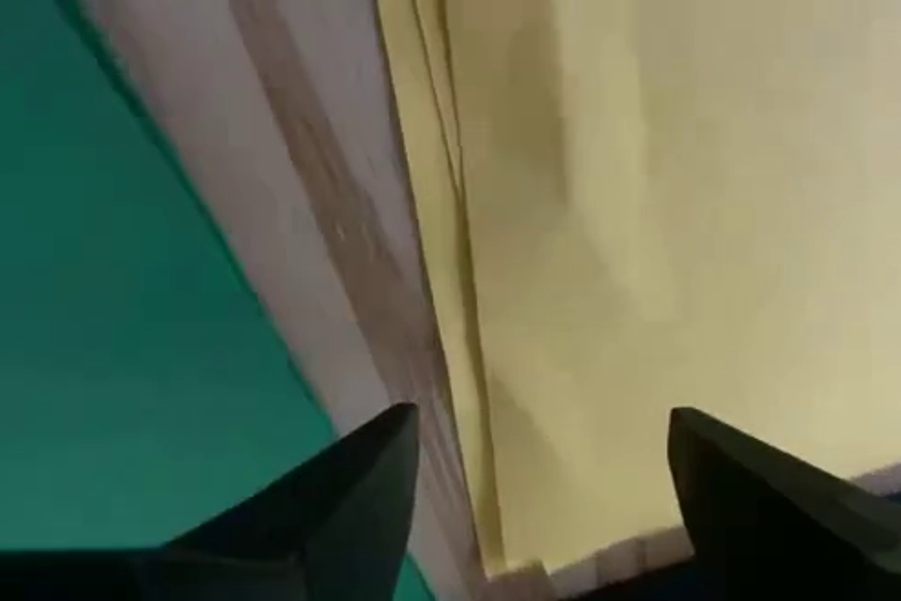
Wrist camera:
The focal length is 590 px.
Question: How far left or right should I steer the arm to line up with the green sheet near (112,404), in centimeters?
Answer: left by 9.2 cm

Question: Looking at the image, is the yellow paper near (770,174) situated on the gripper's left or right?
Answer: right

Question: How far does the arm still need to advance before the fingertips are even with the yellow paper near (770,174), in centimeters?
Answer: 3.4 cm

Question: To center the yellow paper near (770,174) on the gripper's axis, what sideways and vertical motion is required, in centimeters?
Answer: right by 4.9 cm and up by 4.3 cm

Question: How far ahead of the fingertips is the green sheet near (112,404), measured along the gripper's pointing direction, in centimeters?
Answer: 1.6 cm

